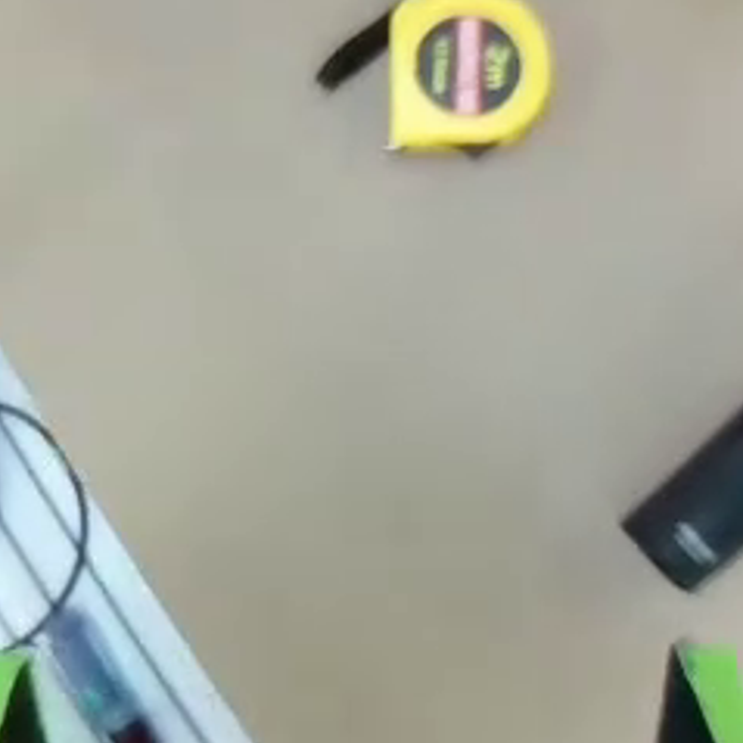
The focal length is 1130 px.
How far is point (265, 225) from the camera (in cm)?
42.5
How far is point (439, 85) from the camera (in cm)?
39.9
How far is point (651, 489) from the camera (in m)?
0.404
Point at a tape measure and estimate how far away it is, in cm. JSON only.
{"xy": [474, 54], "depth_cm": 39.9}
